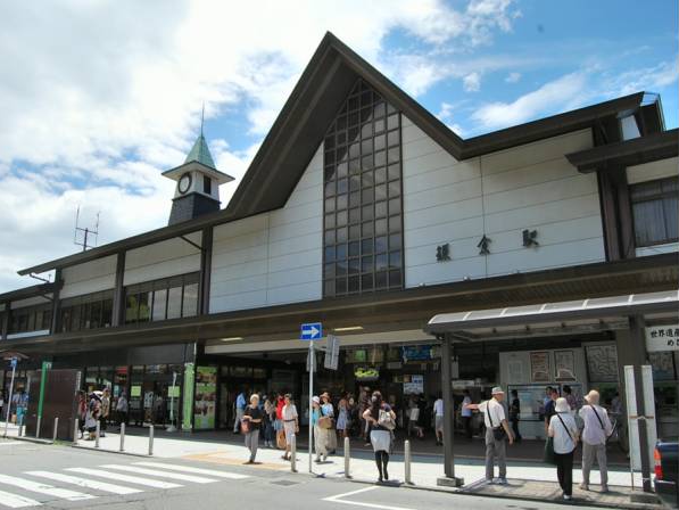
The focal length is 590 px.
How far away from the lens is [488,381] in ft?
68.5

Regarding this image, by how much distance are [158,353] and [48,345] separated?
970cm

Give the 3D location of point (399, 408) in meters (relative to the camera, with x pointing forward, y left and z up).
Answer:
(24.45, -2.51, -6.38)

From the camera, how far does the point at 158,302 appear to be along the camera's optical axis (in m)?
27.7

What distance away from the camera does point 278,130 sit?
22.1 metres

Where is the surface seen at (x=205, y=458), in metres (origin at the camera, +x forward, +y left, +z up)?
(15.47, 3.54, -5.35)

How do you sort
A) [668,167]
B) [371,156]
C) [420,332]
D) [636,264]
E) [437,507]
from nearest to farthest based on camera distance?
[437,507] → [636,264] → [668,167] → [420,332] → [371,156]

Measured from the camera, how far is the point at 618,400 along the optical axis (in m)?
17.0

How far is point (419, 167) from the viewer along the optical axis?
64.5 ft

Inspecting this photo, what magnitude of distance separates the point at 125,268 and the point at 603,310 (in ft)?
81.4

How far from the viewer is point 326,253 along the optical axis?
70.4ft

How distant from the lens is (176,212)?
30.5 metres

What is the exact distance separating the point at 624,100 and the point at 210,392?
1779 centimetres

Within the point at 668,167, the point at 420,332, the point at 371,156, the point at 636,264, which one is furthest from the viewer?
the point at 371,156

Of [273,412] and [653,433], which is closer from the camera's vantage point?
[653,433]

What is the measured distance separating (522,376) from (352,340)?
568 cm

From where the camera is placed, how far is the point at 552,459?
989cm

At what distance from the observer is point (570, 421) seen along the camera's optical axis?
982 cm

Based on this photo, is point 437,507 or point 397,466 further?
point 397,466

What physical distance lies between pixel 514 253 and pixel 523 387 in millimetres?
4924

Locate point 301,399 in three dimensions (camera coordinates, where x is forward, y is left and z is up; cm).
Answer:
(2724, 174, -668)

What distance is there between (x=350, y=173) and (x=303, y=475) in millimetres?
11976

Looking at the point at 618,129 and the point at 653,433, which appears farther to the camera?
the point at 618,129
